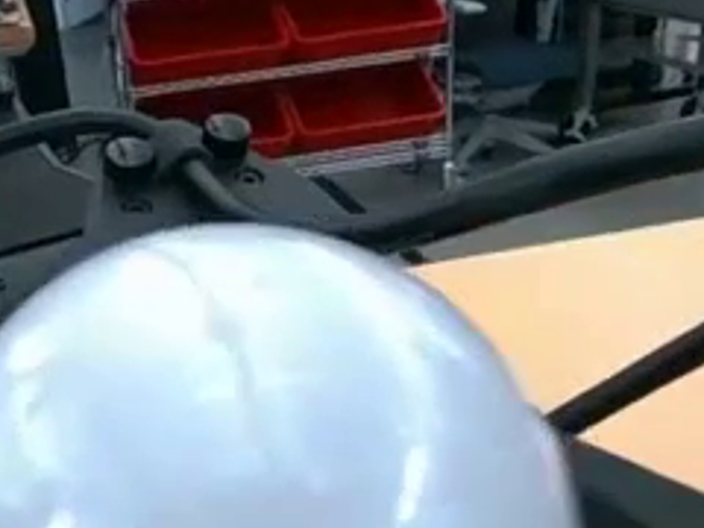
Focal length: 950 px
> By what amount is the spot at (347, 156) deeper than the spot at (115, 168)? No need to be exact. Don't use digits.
three hundred forty-one centimetres
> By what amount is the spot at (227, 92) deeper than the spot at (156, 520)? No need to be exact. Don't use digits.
three hundred forty-one centimetres
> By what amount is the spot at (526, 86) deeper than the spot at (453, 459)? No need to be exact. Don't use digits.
three hundred ninety-nine centimetres
